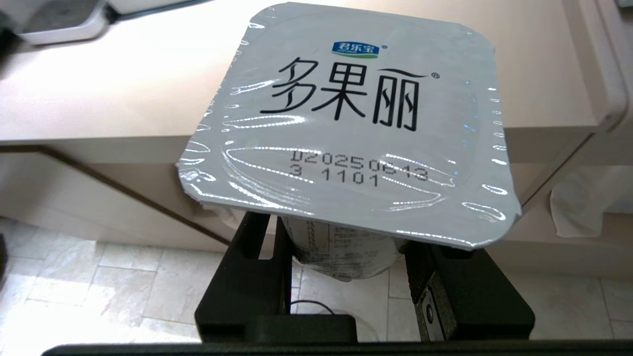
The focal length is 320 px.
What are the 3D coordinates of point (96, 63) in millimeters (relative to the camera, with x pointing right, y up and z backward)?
(-392, 206, -569)

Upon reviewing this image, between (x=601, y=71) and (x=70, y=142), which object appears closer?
(x=601, y=71)

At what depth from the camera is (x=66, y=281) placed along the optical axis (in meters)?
1.497

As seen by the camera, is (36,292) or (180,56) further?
(36,292)

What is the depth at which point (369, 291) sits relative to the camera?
3.797 ft

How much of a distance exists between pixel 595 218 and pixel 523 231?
13.6cm

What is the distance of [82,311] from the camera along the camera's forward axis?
1.424 meters

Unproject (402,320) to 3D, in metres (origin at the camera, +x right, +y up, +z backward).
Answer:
(0.288, -0.480, -1.098)

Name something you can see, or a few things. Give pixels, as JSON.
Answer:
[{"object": "foil-lidded yogurt pot", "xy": [345, 123]}]

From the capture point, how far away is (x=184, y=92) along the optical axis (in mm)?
480

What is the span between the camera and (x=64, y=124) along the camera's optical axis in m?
0.517

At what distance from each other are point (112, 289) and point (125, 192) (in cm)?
94.6

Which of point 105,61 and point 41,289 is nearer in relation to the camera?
point 105,61

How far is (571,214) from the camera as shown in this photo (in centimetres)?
71.5

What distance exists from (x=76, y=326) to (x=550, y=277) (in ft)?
6.129

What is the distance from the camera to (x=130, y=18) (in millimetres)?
606

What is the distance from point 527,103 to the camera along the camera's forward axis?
1.115 ft

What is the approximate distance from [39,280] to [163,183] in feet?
4.110
